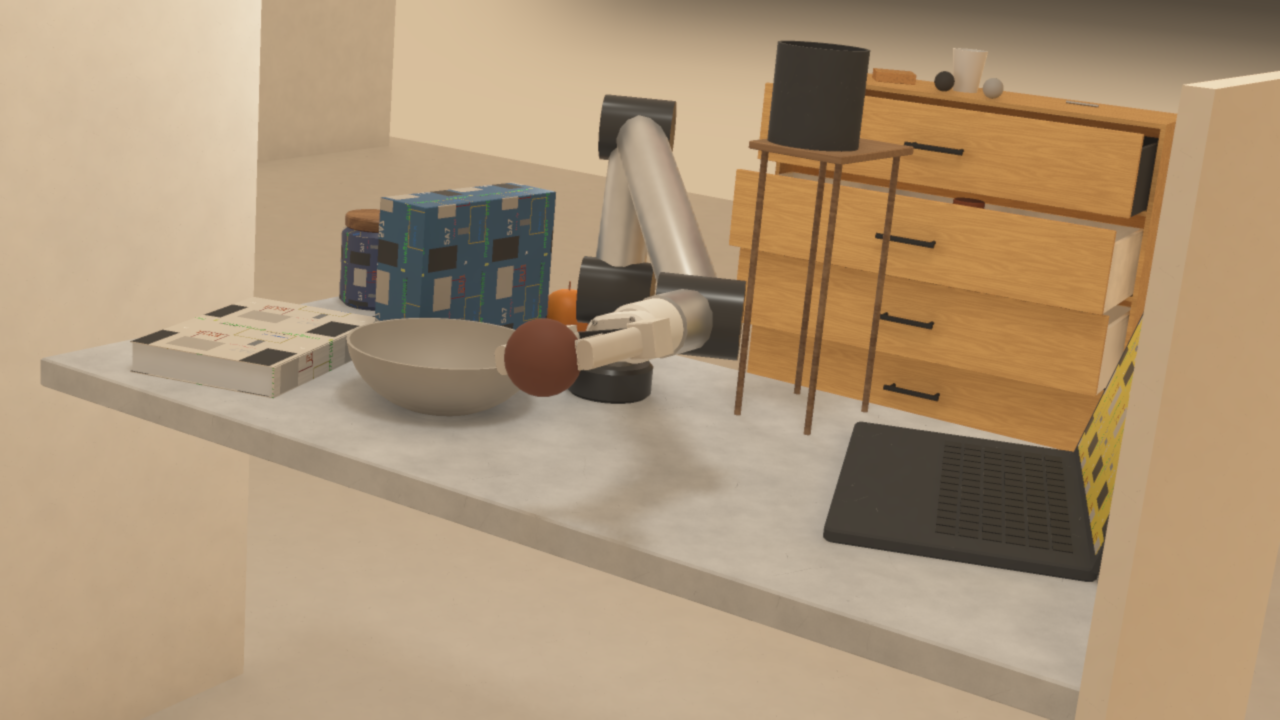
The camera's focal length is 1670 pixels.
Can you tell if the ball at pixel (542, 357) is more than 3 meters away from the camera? no
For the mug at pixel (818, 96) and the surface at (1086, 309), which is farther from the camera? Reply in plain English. The surface at (1086, 309), I'd say.
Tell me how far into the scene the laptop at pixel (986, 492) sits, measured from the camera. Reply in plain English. The camera is 1.48 meters from the laptop at pixel (986, 492).
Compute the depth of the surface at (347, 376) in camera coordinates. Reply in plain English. The camera is 1.70 meters from the surface at (347, 376).
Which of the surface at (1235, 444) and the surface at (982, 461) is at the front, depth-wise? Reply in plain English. I'd say the surface at (1235, 444).
